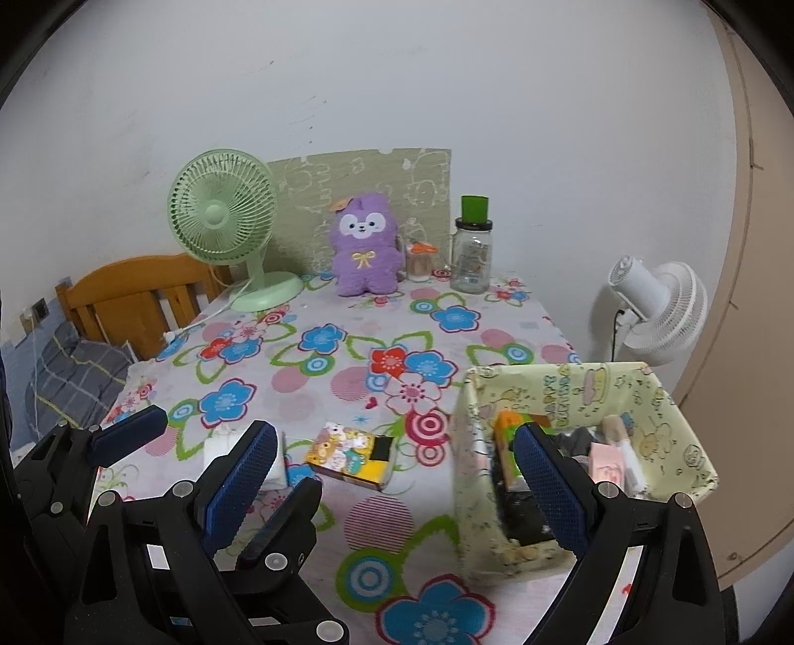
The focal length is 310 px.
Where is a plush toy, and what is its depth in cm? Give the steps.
Position in the image: (367, 260)
Edges: (332, 246), (396, 241)
Apparent span = √((396 − 332)² + (246 − 241)²) = 64 px
Physical span ≈ 12.7 cm
Depth = focal length × physical span / apparent span = 310 × 12.7 / 64 = 61.5 cm
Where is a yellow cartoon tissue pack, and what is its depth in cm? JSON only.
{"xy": [360, 458], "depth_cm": 25.9}
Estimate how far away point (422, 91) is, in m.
0.49
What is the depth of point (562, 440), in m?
0.24
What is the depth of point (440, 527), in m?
0.22
